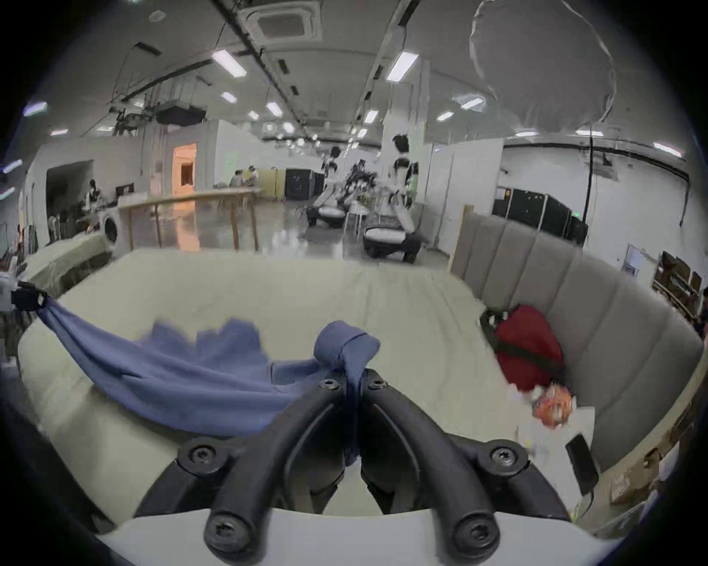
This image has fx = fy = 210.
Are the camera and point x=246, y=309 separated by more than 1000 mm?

No.

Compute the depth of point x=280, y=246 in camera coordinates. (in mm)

2597 mm.

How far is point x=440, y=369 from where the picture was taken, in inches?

16.9 in.

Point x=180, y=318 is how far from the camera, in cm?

45.3 cm.

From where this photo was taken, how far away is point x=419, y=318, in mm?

614 mm.

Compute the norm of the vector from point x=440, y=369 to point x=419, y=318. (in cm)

20.6 cm.

